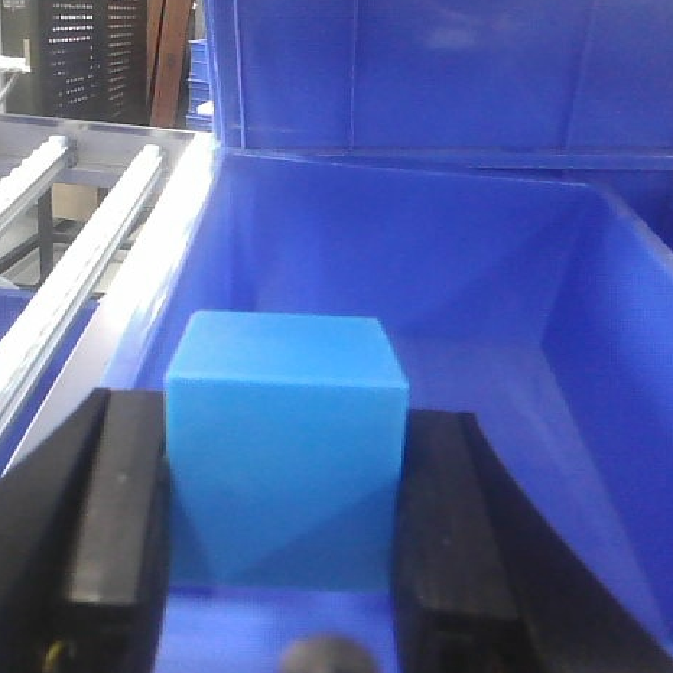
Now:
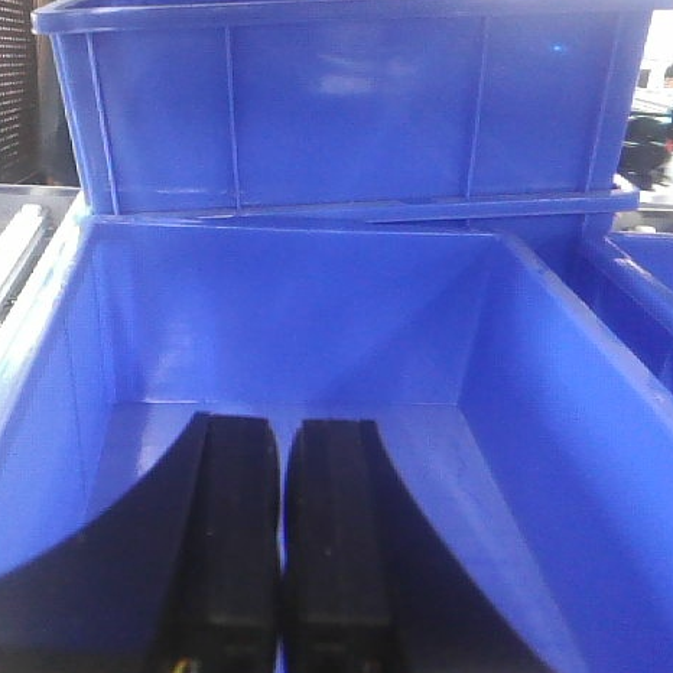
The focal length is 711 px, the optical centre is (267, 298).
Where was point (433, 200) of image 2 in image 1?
[533, 150]
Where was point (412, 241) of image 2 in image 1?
[509, 187]
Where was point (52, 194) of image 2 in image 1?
[169, 136]
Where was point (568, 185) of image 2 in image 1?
[665, 143]
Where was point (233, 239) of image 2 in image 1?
[345, 176]
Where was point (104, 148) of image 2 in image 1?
[238, 89]
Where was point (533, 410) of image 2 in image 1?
[610, 343]
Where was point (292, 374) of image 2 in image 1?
[387, 304]
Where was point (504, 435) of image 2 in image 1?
[581, 367]
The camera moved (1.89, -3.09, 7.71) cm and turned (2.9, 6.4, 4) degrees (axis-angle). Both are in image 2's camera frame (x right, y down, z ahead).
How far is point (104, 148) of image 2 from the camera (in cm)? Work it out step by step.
Match in image 1: (238, 89)
Lens distortion: small
Without the rotation = (238, 89) rotated by (-2.9, -6.4, -4) degrees = (145, 131)
Disparity in x = 145 - 104 = 41 px
Pixels from centre = 145 - 267 = -122 px
Depth = (focal length · move right - pixels from centre · move ahead) / disparity = (711 · 1.89 - (-122) · 7.71) / 41 = (1343.79 - (-940.62)) / 41 = 2284.41 / 41 = 55.7 cm
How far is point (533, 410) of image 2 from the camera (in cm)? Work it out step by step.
Match in image 1: (610, 343)
Lens distortion: small
Without the rotation = (610, 343) rotated by (-2.9, -6.4, -4) degrees = (521, 356)
Disparity in y = 356 - 410 = -54 px
Pixels from centre = 356 - 298 = 58 px
Depth = (focal length · move down - pixels from centre · move ahead) / disparity = (711 · (-3.09) - 58 · 7.71) / (-54) = (-2196.99 - 447.18) / (-54) = -2644.17 / (-54) = 49.0 cm
